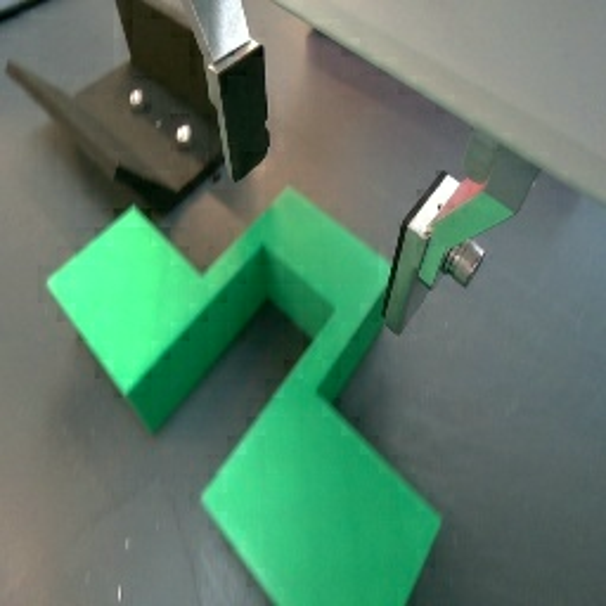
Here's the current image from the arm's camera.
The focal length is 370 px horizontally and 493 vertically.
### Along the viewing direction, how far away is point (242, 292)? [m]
0.166 m

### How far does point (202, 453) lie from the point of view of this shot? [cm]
15.2 cm

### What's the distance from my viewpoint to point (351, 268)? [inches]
6.1 in

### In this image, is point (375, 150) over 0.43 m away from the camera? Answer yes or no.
no

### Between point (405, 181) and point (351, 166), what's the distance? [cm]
3.4 cm

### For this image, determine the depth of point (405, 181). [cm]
22.5 cm

